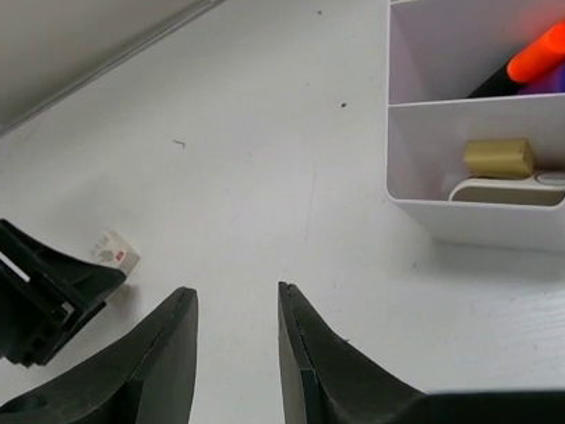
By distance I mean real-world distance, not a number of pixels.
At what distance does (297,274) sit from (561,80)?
0.216 m

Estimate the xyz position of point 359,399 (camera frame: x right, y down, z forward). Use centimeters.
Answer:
(1.0, 2.5, 7.4)

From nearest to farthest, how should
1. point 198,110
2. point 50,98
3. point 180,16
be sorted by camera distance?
point 198,110, point 180,16, point 50,98

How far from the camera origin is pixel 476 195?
1.014 ft

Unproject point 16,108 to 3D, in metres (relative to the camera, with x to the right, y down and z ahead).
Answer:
(-0.418, -0.163, 0.846)

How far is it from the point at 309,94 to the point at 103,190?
262mm

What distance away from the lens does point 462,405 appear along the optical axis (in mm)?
33

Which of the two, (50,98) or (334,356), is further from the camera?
(50,98)

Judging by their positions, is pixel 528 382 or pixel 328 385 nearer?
pixel 328 385

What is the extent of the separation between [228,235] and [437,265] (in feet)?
0.602

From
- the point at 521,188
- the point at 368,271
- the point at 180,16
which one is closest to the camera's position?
the point at 521,188

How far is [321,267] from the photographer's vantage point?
401 millimetres

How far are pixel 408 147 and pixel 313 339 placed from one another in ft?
0.785

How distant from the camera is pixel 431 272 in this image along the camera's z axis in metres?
0.353

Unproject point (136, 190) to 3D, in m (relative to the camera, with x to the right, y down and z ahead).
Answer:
(-0.151, -0.022, 0.563)

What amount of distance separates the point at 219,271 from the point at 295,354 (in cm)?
36.6

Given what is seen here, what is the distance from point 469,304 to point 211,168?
0.268 m

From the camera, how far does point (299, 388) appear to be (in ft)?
0.264

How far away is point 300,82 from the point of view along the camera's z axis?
48.4 cm

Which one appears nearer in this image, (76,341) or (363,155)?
(363,155)

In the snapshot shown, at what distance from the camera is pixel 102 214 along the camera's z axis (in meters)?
0.583

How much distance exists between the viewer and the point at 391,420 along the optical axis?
38 millimetres

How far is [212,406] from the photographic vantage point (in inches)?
16.08
